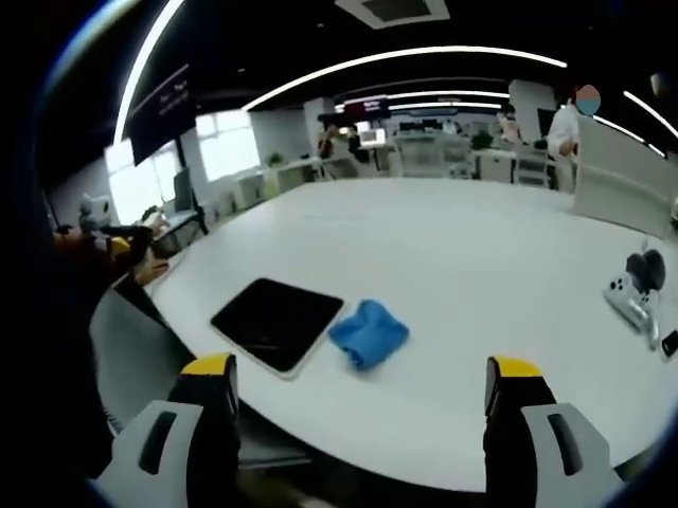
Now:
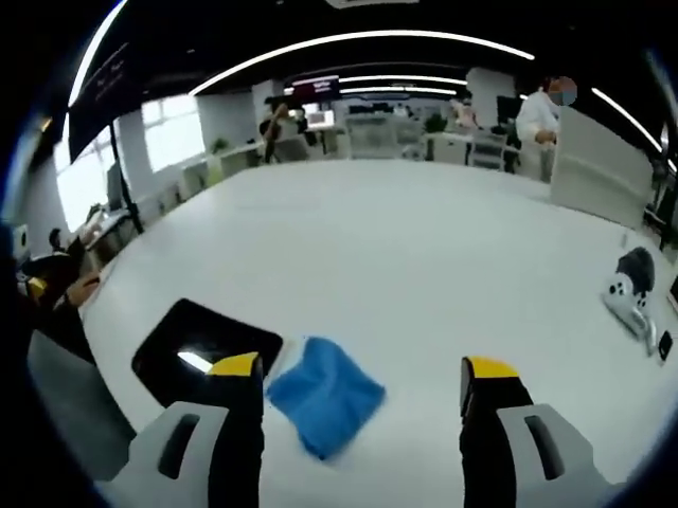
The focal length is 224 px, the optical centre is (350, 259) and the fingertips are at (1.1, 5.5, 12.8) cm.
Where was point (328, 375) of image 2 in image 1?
[371, 321]
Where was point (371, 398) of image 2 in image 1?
[399, 335]
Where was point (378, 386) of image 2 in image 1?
[404, 327]
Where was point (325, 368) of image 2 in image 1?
[369, 318]
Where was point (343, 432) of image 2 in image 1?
[378, 355]
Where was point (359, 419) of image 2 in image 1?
[390, 347]
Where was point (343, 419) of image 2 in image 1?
[378, 344]
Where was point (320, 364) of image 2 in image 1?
[366, 315]
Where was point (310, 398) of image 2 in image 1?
[357, 334]
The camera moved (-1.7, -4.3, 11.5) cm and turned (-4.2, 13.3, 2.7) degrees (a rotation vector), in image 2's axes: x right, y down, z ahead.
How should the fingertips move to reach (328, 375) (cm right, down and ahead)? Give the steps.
Same point in image 1: (371, 321)
Lens distortion: too large to triangulate
Estimated depth ≈ 18.3 cm
Right of the camera ≈ -2.0 cm
Down from the camera ≈ 10.6 cm
Offset = (right, down, depth) - fingertips = (-2.0, 10.6, 18.3) - (1.1, 5.5, 12.8) = (-3.1, 5.1, 5.5) cm
If I closed now, would that point be between the fingertips? no
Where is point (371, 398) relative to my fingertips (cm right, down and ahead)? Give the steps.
Same point in image 1: (399, 335)
Lens distortion: too large to triangulate
Estimated depth ≈ 16.6 cm
Right of the camera ≈ 1.8 cm
Down from the camera ≈ 12.1 cm
Offset = (right, down, depth) - fingertips = (1.8, 12.1, 16.6) - (1.1, 5.5, 12.8) = (0.7, 6.6, 3.8) cm
If I closed now, would that point be between the fingertips? no
